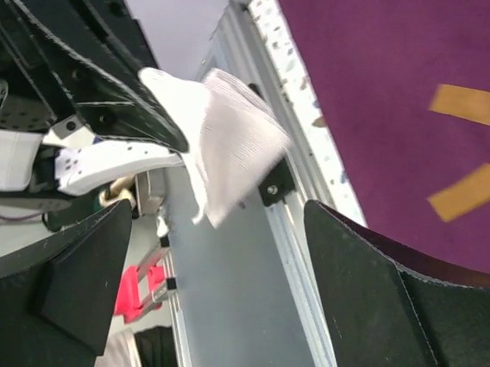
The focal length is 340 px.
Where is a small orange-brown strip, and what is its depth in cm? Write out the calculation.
Location: (464, 196)
Endpoints: (458, 181), (474, 208)
Apparent size = sqrt((474 - 458)^2 + (208 - 181)^2) = 31 px
True size ≈ 2.4 cm
Distance = focal length * true size / apparent size = 340 * 2.4 / 31 = 26.3 cm
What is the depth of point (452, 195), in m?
0.288
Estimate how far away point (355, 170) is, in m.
0.379
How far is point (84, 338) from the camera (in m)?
0.096
